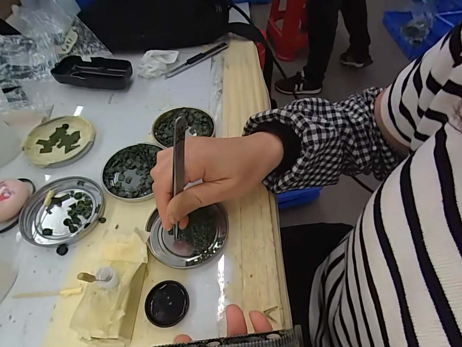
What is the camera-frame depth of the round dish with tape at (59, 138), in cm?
34.8
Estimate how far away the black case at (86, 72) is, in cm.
41.9
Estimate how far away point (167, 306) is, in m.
0.234
